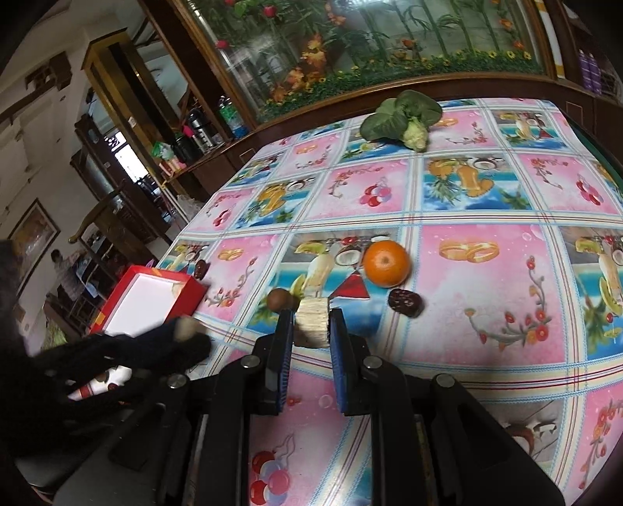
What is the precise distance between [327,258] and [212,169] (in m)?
1.588

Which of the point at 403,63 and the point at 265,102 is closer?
the point at 403,63

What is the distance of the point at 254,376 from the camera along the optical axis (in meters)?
0.073

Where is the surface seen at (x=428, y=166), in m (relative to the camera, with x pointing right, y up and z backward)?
(0.157, 0.120, -0.271)

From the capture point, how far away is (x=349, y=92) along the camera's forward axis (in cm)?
100.6

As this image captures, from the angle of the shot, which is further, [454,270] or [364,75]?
[364,75]

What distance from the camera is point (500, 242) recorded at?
15.5cm

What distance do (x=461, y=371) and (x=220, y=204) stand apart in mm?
499

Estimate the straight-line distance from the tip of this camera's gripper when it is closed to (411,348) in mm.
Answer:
73

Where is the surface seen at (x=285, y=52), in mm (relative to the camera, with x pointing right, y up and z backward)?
(-128, 1114, -946)

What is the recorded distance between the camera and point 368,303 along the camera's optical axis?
18.1cm

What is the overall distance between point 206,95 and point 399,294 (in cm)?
173.1

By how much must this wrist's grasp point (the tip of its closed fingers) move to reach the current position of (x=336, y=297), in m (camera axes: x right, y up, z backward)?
(0.022, 0.002, -0.069)

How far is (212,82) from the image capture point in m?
1.242

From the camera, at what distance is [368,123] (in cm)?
34.6

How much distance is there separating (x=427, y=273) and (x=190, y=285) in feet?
0.845

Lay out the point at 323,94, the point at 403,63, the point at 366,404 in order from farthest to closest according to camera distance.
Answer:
the point at 323,94
the point at 403,63
the point at 366,404

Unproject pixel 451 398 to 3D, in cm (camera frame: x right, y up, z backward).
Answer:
(4.4, -4.4, -5.5)

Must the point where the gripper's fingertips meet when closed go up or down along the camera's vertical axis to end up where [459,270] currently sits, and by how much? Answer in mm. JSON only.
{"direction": "up", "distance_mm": 26}

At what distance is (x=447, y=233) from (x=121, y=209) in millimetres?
4478

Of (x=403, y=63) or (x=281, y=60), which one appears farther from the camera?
(x=281, y=60)

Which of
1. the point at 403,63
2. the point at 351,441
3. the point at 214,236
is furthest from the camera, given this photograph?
the point at 403,63

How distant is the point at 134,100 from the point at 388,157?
2.333 meters

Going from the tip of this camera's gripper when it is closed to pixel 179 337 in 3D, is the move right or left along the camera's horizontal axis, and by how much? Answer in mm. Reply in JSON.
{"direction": "left", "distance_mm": 75}

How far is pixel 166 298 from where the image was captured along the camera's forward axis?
0.310 metres

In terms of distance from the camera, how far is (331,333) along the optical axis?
0.103 m

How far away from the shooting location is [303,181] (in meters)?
0.385
